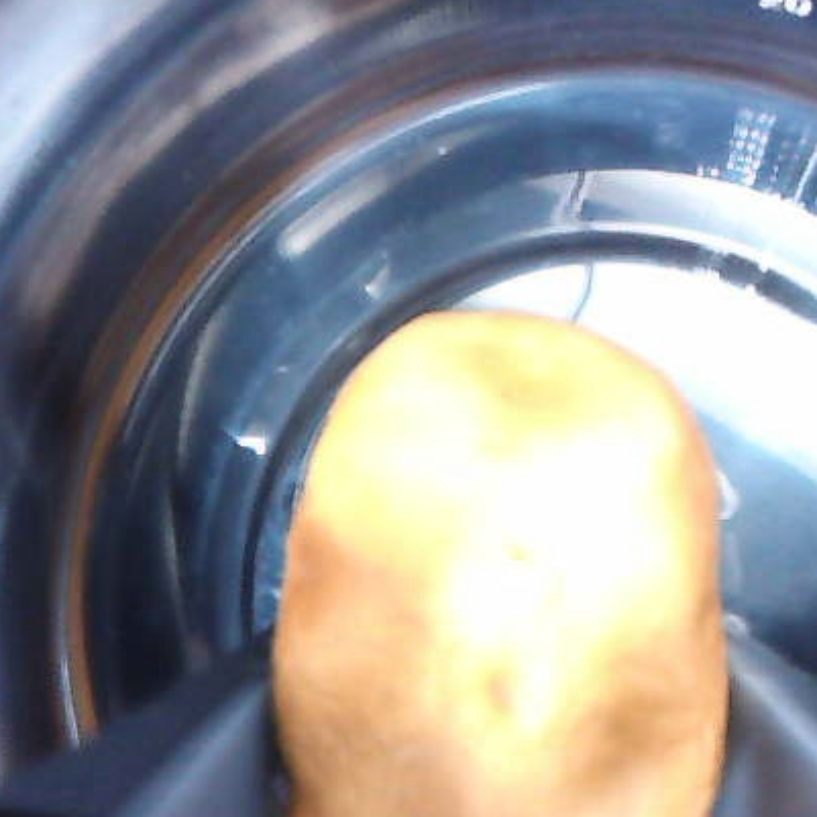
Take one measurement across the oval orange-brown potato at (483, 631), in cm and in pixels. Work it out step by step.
Actual size ≈ 4.8 cm
Edges: (278, 631), (720, 631)
Size in pixels = 720 - 278 = 442 px
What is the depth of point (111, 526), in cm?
15.3
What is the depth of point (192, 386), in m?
0.157
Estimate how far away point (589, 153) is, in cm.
15.7
